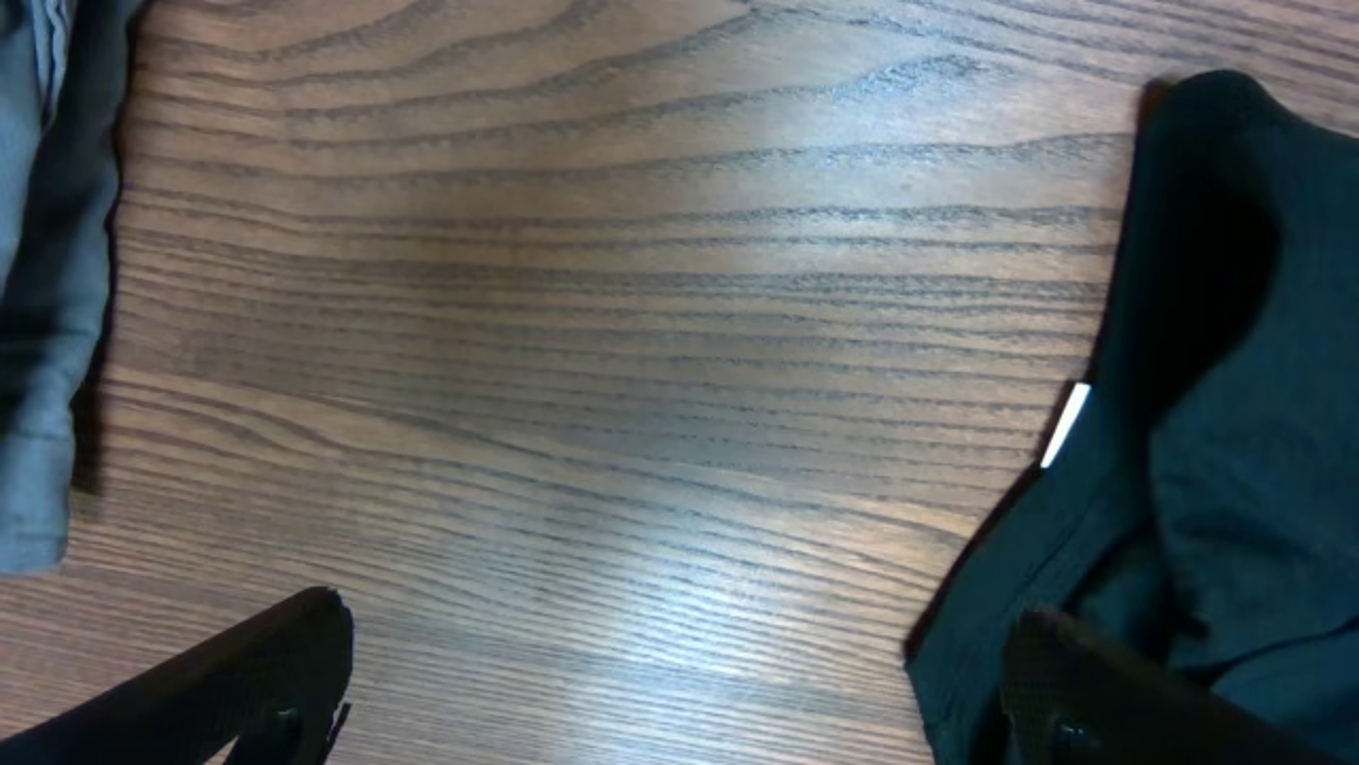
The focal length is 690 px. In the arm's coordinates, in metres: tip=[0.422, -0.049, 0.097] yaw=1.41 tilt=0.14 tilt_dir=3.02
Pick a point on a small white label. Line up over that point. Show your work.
Small white label: pixel (1084, 389)
Where the gripper would land: (681, 391)
Error right in the image ≈ 0.112 m
Error up in the image ≈ 0.002 m
Image right, in the arm's axes = (cos(yaw), sin(yaw)) = (cos(1.41), sin(1.41)) = (0.160, 0.987)
Image up, in the arm's axes = (-sin(yaw), cos(yaw)) = (-0.987, 0.160)
Move = error right × image right + error up × image up = 0.112 × (0.160, 0.987) + 0.002 × (-0.987, 0.160) = (0.016, 0.111) m
New position = tip + move = (0.422, -0.049) + (0.016, 0.111) = (0.438, 0.062) m
Distance to move = √(0.016² + 0.111²) = 0.112 m
Lined up already (within 0.02 m)? 0.112 ≥ 0.02, so no
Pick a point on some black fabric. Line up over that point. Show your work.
Black fabric: pixel (1181, 532)
Where the gripper would land: (681, 391)
Error right in the image ≈ 0.150 m
Error up in the image ≈ -0.043 m
Image right, in the arm's axes = (cos(yaw), sin(yaw)) = (cos(1.41), sin(1.41)) = (0.160, 0.987)
Image up, in the arm's axes = (-sin(yaw), cos(yaw)) = (-0.987, 0.160)
Move = error right × image right + error up × image up = 0.150 × (0.160, 0.987) + (-0.043) × (-0.987, 0.160) = (0.066, 0.141) m
New position = tip + move = (0.422, -0.049) + (0.066, 0.141) = (0.488, 0.092) m
Distance to move = √(0.066² + 0.141²) = 0.156 m
Lined up already (within 0.02 m)? 0.156 ≥ 0.02, so no
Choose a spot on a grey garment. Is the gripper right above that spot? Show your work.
Grey garment: pixel (39, 205)
Where the gripper would land: (681, 391)
Error right in the image ≈ -0.157 m
Error up in the image ≈ 0.050 m
Image right, in the arm's axes = (cos(yaw), sin(yaw)) = (cos(1.41), sin(1.41)) = (0.160, 0.987)
Image up, in the arm's axes = (-sin(yaw), cos(yaw)) = (-0.987, 0.160)
Move = error right × image right + error up × image up = -0.157 × (0.160, 0.987) + 0.050 × (-0.987, 0.160) = (-0.074, -0.147) m
New position = tip + move = (0.422, -0.049) + (-0.074, -0.147) = (0.348, -0.196) m
Distance to move = √((-0.074)² + (-0.147)²) = 0.165 m
Lined up (within 0.02 m)? 0.165 ≥ 0.02, so no
